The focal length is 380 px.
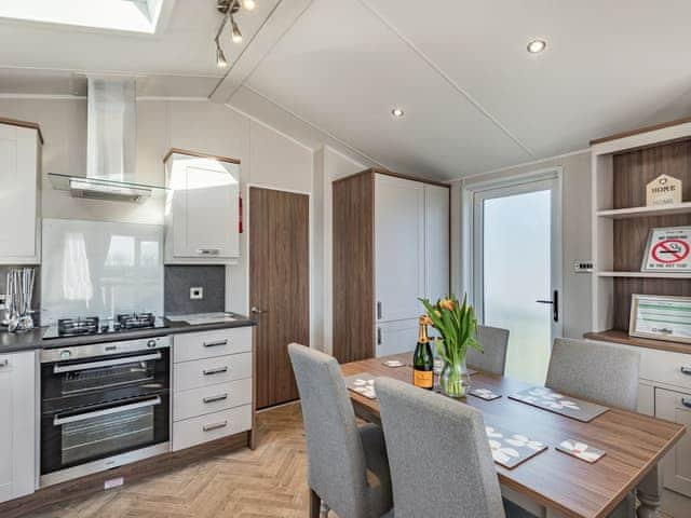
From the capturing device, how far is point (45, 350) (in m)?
2.04

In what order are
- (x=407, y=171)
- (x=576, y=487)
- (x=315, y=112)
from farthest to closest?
(x=407, y=171), (x=315, y=112), (x=576, y=487)

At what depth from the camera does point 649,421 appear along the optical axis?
4.67 ft

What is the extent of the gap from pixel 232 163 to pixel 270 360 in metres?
1.83

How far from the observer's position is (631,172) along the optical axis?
263 cm

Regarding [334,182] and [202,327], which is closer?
[202,327]

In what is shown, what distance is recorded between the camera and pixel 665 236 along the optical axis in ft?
7.98

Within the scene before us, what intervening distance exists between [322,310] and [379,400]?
8.36ft

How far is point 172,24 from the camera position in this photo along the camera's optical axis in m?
2.07

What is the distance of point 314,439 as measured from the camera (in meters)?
1.66

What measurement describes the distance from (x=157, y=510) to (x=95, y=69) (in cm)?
274

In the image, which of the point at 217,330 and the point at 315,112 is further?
the point at 315,112

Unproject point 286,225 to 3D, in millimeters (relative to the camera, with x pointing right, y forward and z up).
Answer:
(-578, 3689, 334)

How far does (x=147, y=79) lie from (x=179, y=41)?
63 centimetres

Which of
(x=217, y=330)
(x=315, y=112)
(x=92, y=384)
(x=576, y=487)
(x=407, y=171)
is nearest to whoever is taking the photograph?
(x=576, y=487)

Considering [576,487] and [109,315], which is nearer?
[576,487]

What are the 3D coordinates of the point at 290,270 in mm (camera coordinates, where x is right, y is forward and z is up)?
(-539, 3713, -112)

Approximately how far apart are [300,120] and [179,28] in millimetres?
1380

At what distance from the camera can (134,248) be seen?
2.88m

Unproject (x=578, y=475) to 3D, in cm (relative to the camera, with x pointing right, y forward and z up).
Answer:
(66, 107, -61)

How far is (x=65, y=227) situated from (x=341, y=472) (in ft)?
8.19

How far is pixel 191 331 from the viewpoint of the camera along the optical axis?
8.23 ft

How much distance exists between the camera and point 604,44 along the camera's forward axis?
1.95 m
